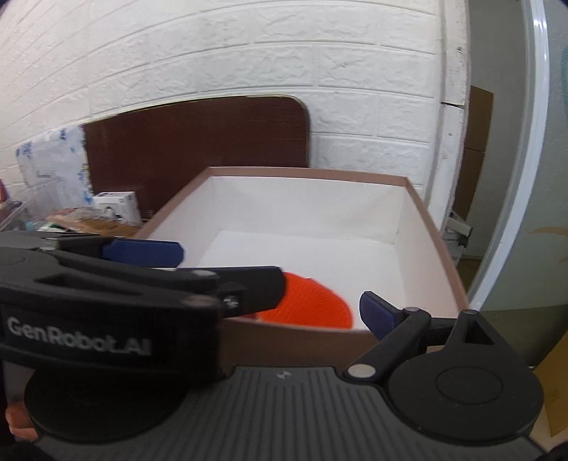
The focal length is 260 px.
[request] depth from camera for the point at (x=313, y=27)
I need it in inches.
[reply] 11.9 in.
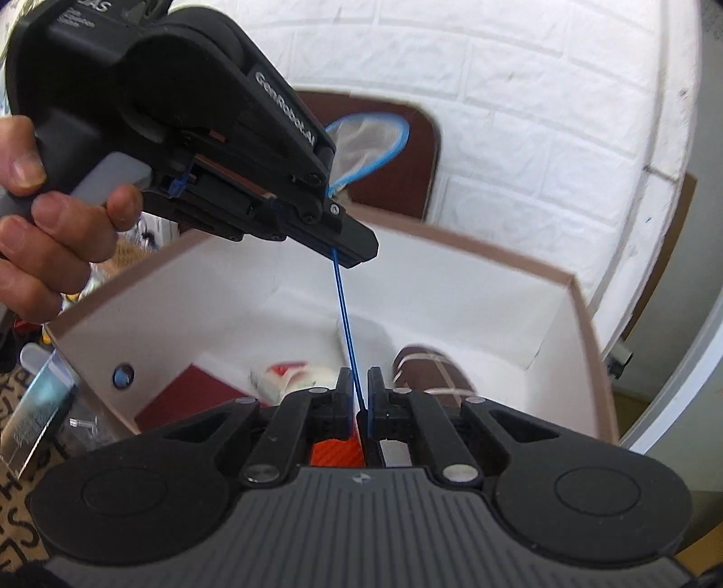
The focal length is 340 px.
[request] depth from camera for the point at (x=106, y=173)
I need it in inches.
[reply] 3.1 in.
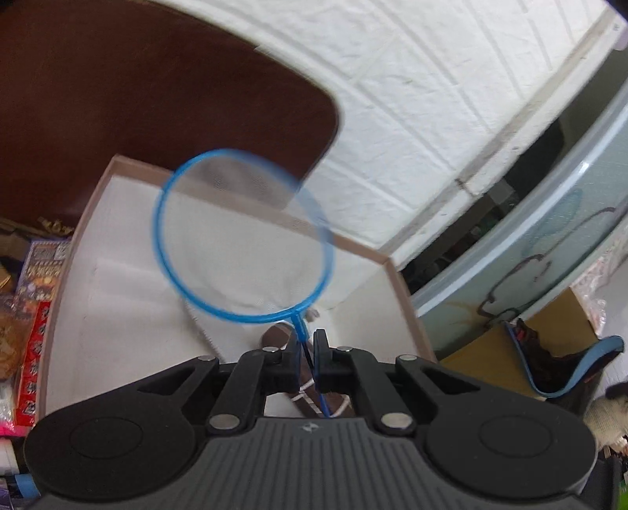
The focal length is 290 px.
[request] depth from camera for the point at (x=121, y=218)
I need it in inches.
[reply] 7.8 in.
